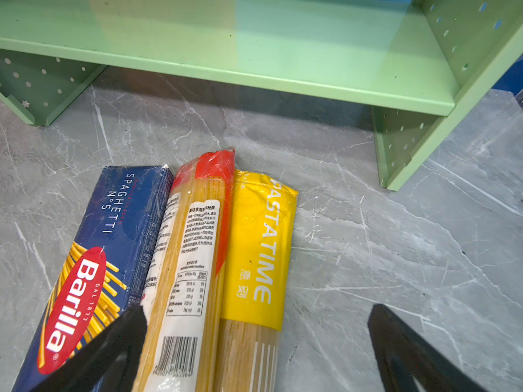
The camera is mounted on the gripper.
<question>What is the position of the red-ended packet in mm, measured from the camera along the axes x right, y down, z forward?</question>
<answer>-59, 77, 166</answer>
